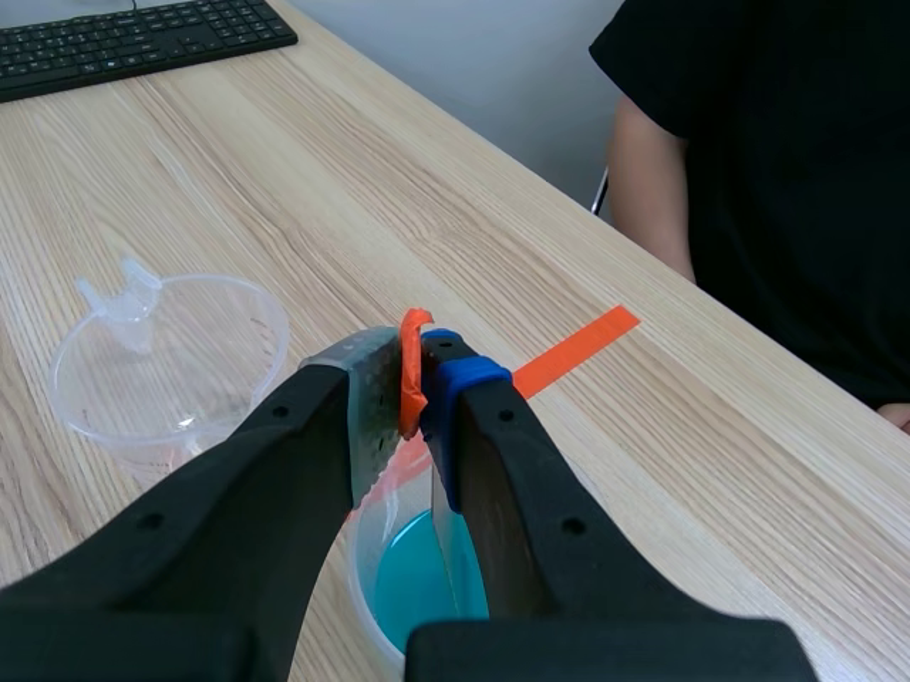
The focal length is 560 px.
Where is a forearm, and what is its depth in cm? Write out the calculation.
Pixel: (649, 195)
Edge pixels: (608, 192), (686, 187)
Size in pixels = √((686 − 608)² + (192 − 187)²) = 78 px
Actual size ≈ 8.3 cm
Depth = focal length × actual size / size in pixels = 560 × 8.3 / 78 = 59.6 cm
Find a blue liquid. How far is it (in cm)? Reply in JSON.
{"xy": [415, 596], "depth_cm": 23.9}
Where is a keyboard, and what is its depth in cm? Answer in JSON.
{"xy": [87, 50], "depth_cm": 54.6}
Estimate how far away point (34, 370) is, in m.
0.321
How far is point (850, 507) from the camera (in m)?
0.308
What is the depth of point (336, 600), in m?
0.255
